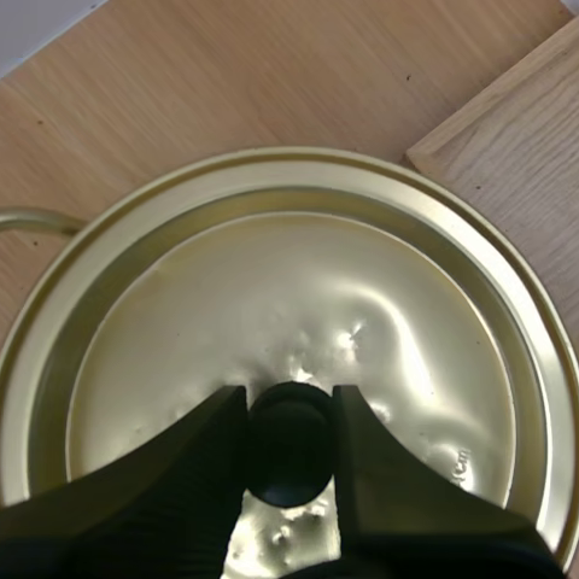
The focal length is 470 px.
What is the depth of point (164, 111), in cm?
21.7
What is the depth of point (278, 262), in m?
0.145
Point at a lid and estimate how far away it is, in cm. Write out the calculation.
Location: (257, 268)
Edges: (19, 316), (578, 372)
Size in the image = √((578 − 19)² + (372 − 316)²) = 562 px
Real size ≈ 16.6 cm
Depth = focal length × real size / size in the image = 470 × 16.6 / 562 = 13.9 cm
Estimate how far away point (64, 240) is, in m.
0.210
